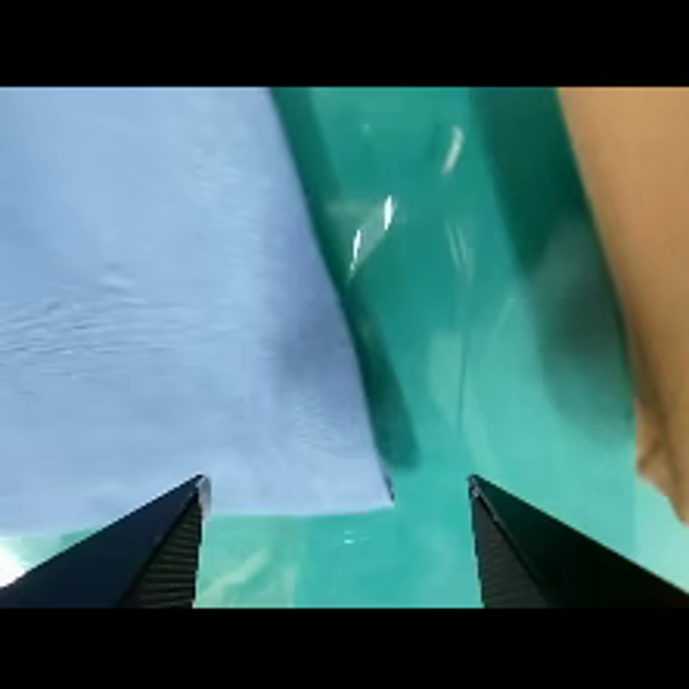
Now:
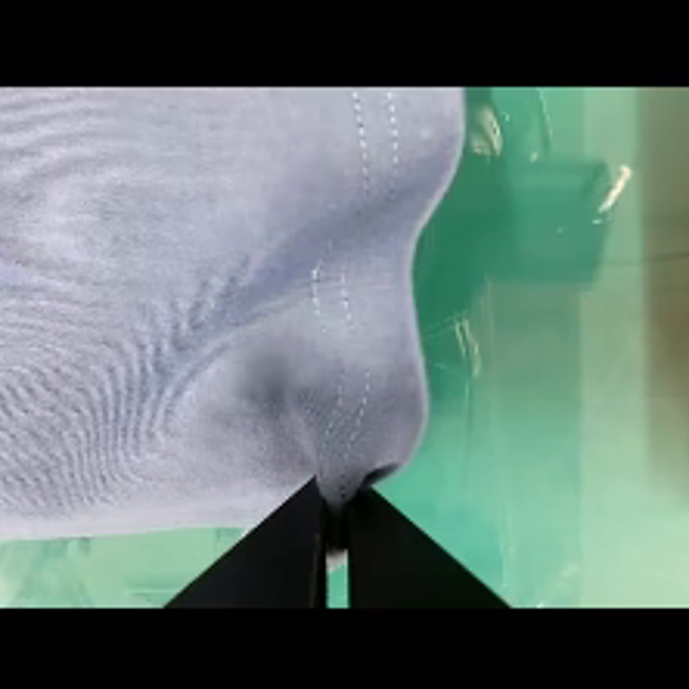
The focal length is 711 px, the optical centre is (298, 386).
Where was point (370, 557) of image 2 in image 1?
on the gripper
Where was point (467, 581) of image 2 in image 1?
on the gripper
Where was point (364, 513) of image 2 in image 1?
on the gripper
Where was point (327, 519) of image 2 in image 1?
on the gripper
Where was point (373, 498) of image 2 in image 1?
on the gripper
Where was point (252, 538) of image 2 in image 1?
on the gripper
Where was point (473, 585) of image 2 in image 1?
on the gripper
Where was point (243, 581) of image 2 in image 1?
on the gripper
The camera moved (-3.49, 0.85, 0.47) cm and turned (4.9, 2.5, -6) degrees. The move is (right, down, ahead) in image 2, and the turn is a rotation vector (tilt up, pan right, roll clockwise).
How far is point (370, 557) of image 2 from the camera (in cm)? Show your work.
In image 1: it moves with the camera, so can't triangulate
Depth ≈ 12.5 cm
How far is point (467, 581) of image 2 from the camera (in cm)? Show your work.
In image 1: it moves with the camera, so can't triangulate
Depth ≈ 11.1 cm
